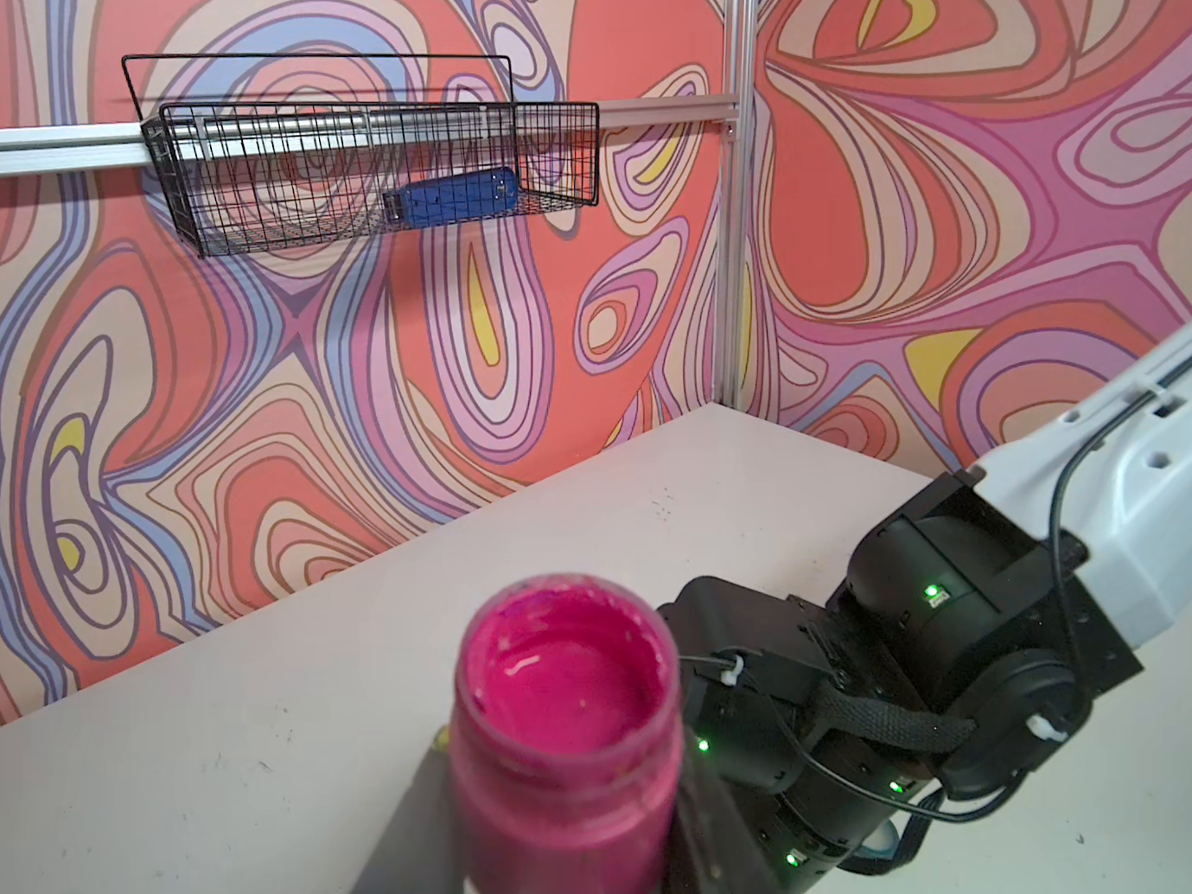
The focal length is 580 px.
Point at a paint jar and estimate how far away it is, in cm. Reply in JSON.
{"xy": [565, 749], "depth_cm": 6.9}
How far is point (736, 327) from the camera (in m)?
1.019
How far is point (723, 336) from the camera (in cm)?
103.5
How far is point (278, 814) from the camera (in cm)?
44.1
